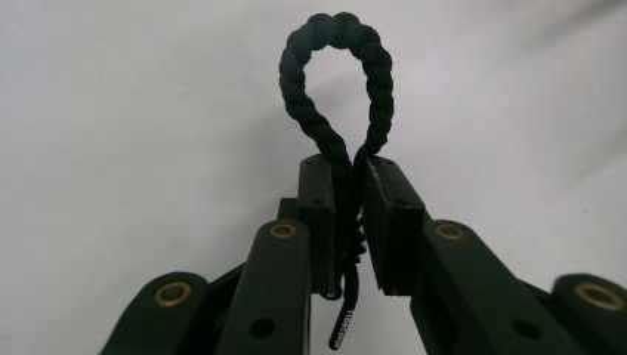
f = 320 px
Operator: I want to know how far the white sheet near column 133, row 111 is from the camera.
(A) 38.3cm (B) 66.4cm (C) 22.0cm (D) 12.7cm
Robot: (D) 12.7cm
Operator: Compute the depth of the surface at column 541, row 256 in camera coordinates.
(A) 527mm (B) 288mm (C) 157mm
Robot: (C) 157mm
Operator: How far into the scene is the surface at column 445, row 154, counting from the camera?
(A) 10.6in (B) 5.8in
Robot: (B) 5.8in
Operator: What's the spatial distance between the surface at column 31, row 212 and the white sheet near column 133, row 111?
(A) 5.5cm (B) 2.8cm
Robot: (A) 5.5cm
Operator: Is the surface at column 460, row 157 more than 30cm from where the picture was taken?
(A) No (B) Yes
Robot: (A) No
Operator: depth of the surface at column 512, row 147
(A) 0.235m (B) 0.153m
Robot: (B) 0.153m
